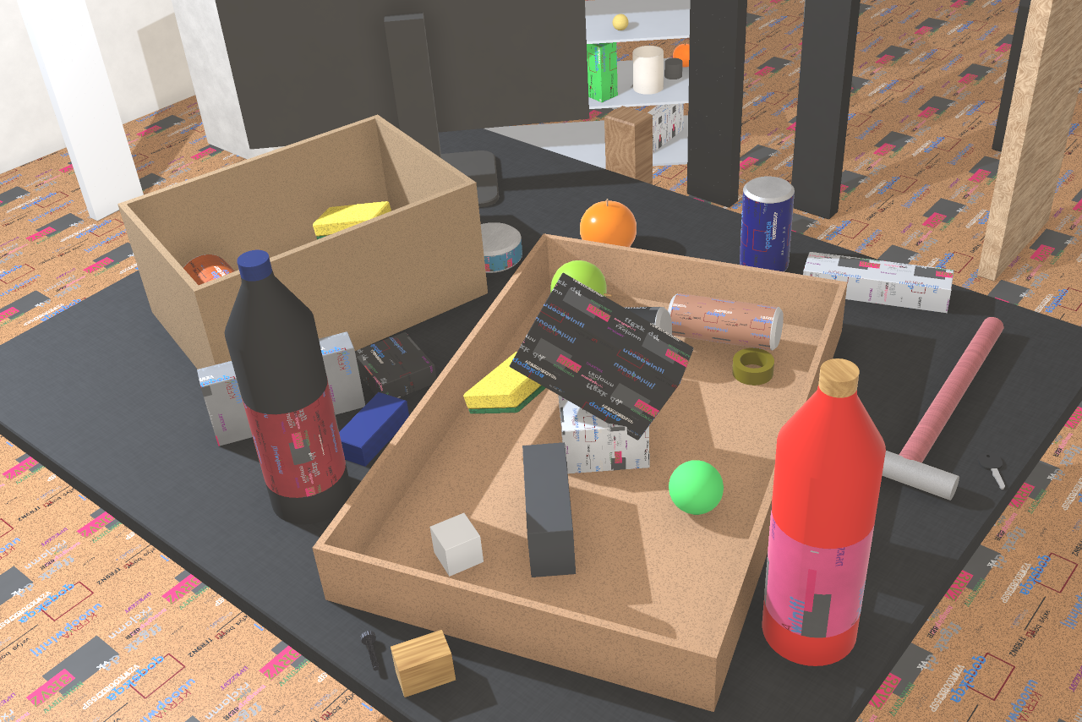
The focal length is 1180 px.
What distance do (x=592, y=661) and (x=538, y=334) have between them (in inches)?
13.44

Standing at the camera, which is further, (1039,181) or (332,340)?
(1039,181)

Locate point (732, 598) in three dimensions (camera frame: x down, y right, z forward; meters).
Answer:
(0.212, 0.172, 1.058)

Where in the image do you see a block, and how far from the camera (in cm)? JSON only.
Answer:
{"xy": [548, 511], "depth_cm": 117.2}

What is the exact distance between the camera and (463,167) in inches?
73.58

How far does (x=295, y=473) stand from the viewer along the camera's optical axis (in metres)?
1.226

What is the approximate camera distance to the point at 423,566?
1209 millimetres

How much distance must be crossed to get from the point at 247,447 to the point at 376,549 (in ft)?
0.801

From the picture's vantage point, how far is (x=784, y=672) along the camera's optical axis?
3.549ft

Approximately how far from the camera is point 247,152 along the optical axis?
351.1cm

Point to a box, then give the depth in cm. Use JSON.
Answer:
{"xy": [602, 357], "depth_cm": 121.9}

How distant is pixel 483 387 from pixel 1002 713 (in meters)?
1.105

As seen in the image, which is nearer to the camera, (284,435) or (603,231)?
(284,435)

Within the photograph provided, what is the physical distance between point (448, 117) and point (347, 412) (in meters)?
0.569

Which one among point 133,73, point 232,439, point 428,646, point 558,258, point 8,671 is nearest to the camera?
point 428,646

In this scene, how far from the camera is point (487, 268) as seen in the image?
5.355ft

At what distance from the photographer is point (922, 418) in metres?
1.318

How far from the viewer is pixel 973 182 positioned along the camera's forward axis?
317.4cm

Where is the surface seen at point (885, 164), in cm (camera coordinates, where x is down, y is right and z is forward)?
(-54.6, 95.6, 328.0)
